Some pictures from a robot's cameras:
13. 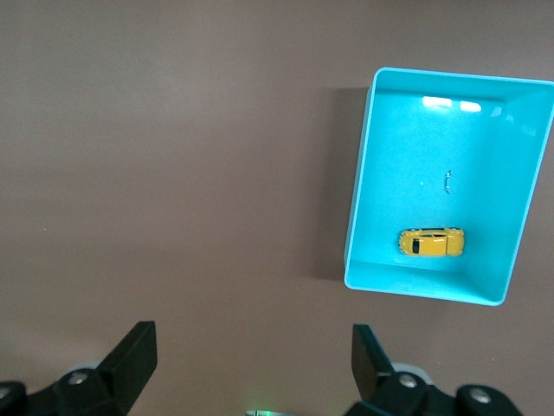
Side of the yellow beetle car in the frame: right.
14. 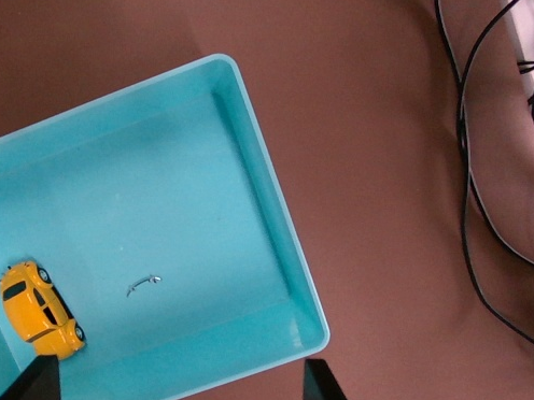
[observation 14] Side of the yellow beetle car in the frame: left.
